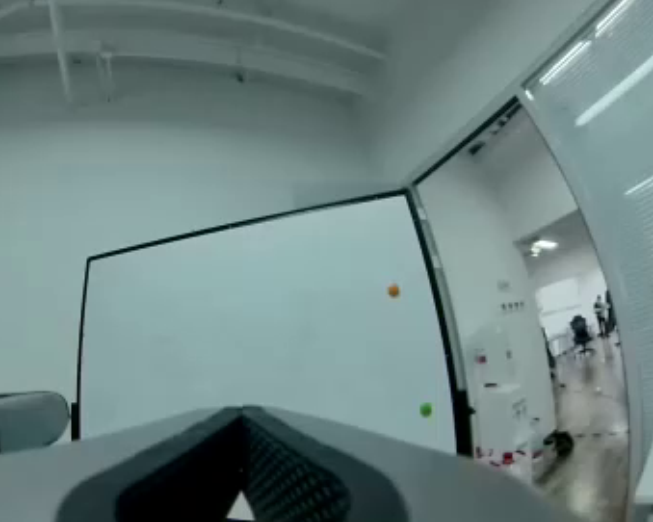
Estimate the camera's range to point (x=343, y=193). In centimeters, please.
~215.6 cm

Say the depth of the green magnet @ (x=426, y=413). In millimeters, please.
~676 mm

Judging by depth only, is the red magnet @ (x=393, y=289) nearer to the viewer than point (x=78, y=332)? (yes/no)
Yes

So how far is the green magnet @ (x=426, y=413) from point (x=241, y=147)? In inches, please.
~71.7 in

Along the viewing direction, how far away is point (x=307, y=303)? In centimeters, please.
~77.1 cm

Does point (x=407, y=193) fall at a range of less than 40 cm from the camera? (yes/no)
No

